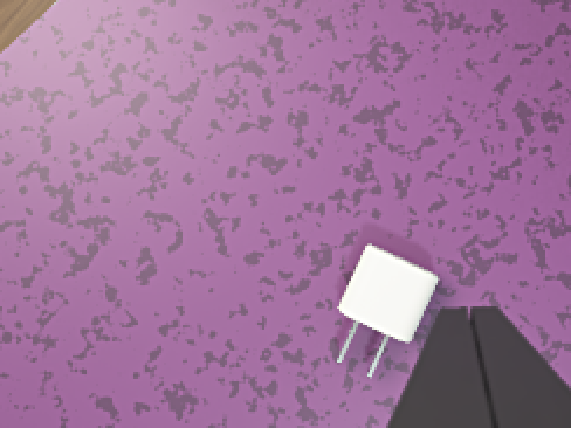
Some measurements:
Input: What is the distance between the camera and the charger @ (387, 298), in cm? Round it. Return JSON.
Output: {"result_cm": 31}
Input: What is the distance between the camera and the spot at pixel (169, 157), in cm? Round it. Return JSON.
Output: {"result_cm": 33}
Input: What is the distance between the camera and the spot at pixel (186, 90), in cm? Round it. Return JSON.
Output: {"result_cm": 33}
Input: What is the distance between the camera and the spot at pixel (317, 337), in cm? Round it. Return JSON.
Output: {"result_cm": 33}
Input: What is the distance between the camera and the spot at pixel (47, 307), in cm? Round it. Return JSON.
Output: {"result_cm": 34}
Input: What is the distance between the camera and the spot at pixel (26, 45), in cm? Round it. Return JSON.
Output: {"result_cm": 34}
